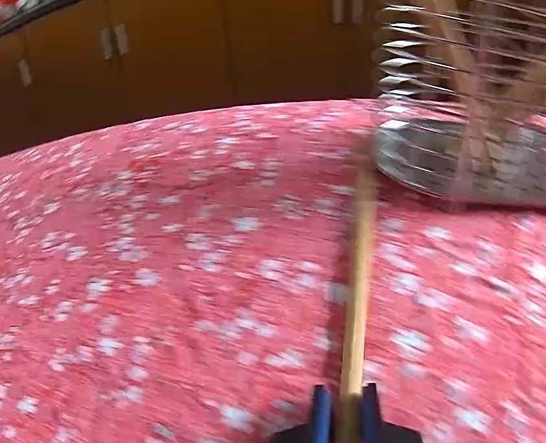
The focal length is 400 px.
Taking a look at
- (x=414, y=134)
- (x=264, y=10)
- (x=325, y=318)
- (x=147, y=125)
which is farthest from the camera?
(x=264, y=10)

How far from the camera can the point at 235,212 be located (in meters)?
0.201

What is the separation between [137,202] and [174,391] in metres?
0.124

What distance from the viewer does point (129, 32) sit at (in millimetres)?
1163

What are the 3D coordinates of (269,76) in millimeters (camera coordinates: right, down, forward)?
(-27, -485, 1274)

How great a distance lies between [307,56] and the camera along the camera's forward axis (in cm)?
122.2

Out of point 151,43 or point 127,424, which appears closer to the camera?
point 127,424

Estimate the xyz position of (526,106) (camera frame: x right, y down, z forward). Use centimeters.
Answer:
(12.7, -6.7, 17.3)

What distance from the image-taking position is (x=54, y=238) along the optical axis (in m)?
0.211

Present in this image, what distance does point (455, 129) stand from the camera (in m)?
0.228

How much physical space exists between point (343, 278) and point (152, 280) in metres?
0.084

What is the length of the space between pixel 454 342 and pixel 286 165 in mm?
138

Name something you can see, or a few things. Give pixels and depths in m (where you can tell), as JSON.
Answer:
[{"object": "wooden chopstick", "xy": [358, 291], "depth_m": 0.147}, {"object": "wire utensil holder", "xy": [489, 180]}, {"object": "red flowered tablecloth", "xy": [87, 298], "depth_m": 0.170}]

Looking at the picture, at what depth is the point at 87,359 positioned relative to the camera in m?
0.144

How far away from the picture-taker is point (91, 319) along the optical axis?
160 mm

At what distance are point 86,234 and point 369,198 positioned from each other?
15.3 cm

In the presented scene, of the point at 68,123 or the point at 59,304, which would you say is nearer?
the point at 59,304

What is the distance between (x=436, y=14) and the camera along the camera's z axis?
0.149 meters
